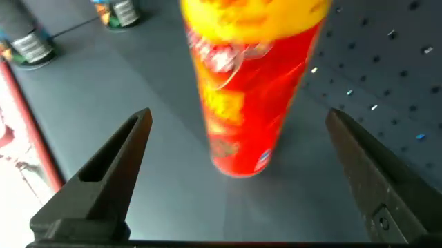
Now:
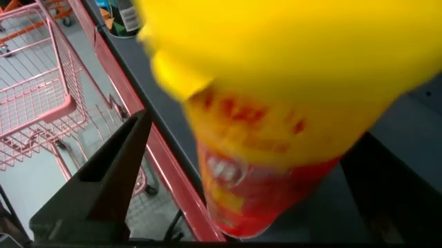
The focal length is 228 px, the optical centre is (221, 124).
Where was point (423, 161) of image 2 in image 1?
[330, 179]
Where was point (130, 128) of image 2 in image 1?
on the gripper
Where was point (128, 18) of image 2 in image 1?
[25, 48]
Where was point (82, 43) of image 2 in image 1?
hidden
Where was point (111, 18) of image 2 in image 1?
[5, 50]
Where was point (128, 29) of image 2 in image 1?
[30, 60]
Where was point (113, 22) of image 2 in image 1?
[9, 54]
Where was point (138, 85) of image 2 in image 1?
[38, 124]
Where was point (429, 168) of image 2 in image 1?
[334, 186]
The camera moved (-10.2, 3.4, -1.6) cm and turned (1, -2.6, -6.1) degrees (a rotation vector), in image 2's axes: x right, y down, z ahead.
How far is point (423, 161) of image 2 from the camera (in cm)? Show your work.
Same point in image 1: (330, 179)
Lens distortion: small
With the camera's turn undone = (330, 179) rotated by (-1, 2.6, 6.1) degrees = (337, 197)
Parallax in x = 337 - 423 = -86 px
Pixels from centre = 337 - 221 = 116 px
Depth = (focal length · move right - pixels from centre · move ahead) / parallax = (228 · (-10.2) - 116 · (-1.6)) / (-86) = (-2325.6 - (-185.6)) / (-86) = -2140 / (-86) = 24.9 cm
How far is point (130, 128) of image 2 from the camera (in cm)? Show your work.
Same point in image 1: it moves with the camera, so can't triangulate
Estimated depth ≈ 10.3 cm
